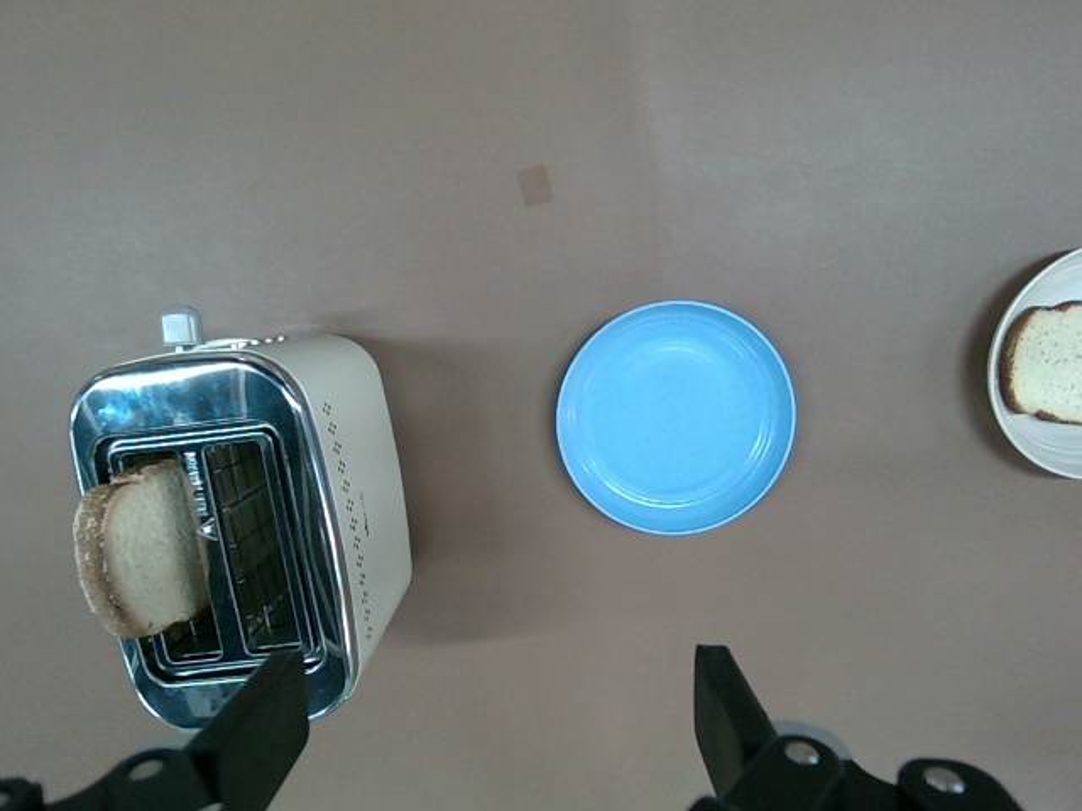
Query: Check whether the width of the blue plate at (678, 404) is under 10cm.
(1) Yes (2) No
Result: (2)
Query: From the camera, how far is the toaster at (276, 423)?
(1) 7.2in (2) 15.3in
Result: (2)
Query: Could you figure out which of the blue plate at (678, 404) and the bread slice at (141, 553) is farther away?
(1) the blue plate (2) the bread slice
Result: (1)
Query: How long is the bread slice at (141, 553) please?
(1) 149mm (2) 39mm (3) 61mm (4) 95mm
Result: (4)
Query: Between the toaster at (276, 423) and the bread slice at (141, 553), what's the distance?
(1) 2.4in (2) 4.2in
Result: (2)
